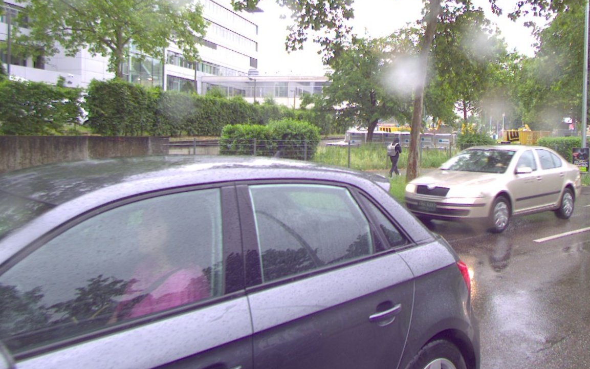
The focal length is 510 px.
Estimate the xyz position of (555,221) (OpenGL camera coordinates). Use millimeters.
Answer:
(4978, -672, -9524)

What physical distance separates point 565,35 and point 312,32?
15.0m

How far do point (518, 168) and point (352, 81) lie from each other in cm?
2533

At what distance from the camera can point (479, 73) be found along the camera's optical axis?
16258 millimetres

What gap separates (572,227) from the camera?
885cm

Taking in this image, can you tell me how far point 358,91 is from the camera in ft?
112

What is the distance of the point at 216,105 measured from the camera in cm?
2494

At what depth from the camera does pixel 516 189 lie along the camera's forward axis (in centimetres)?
861

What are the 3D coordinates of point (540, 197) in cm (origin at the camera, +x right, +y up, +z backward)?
(452, -24, -919)

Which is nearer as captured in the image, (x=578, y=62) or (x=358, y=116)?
(x=578, y=62)

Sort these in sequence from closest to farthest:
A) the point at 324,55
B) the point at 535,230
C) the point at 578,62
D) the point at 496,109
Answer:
the point at 535,230
the point at 324,55
the point at 578,62
the point at 496,109

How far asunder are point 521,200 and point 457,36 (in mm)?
9446

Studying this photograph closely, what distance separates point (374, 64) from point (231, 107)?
35.5 ft

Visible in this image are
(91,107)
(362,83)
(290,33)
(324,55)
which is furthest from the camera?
(362,83)

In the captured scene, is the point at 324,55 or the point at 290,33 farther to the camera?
the point at 324,55

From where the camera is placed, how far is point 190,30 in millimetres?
30908

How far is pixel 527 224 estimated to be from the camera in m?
9.07

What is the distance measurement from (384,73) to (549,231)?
24.4 metres

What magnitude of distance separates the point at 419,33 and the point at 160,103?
10.4 meters

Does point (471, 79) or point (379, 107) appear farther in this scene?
point (379, 107)

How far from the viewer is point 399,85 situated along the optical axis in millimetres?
31758

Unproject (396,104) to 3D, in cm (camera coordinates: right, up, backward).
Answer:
(643, 487, -3151)

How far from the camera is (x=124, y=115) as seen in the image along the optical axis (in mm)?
18161
